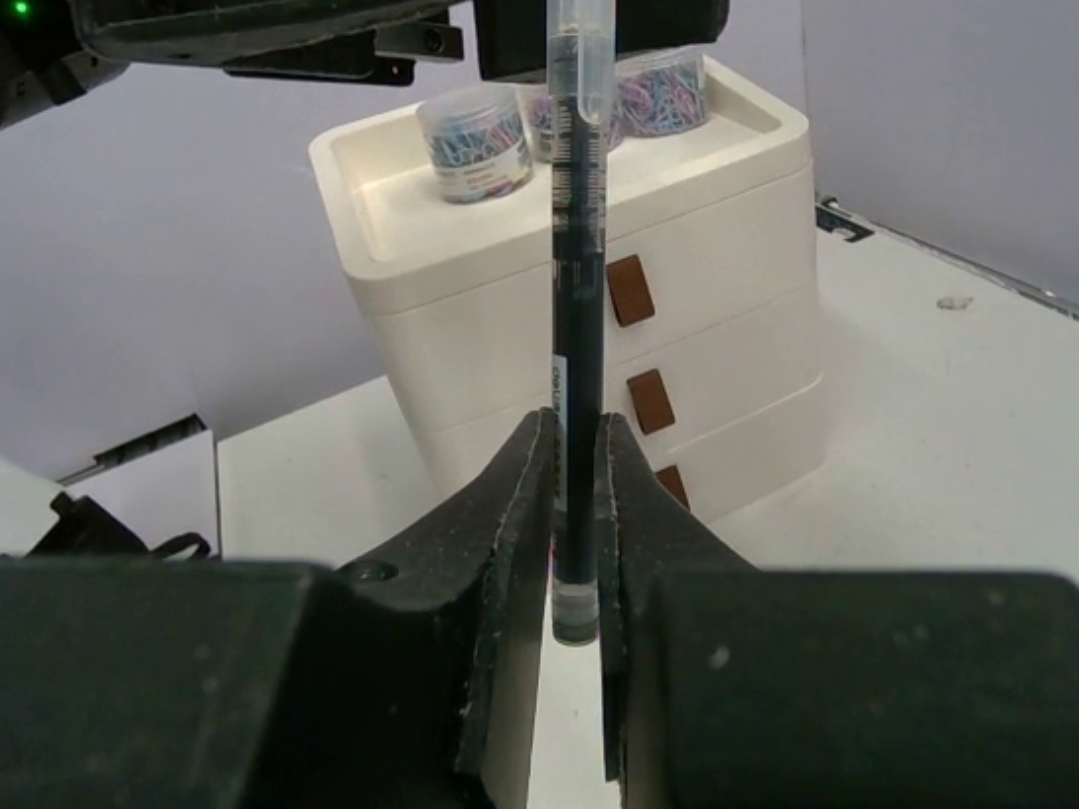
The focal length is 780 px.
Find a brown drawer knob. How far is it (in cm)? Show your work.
Position in the image: (630, 287)
Edges: (620, 261), (638, 322)
Apparent size = √((638 − 620)² + (322 − 261)²) = 64 px
Real size ≈ 3.5 cm
Depth = focal length × real size / apparent size = 780 × 3.5 / 64 = 42.7 cm
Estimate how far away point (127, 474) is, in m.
0.71
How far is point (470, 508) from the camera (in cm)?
9.6
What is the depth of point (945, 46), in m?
0.71
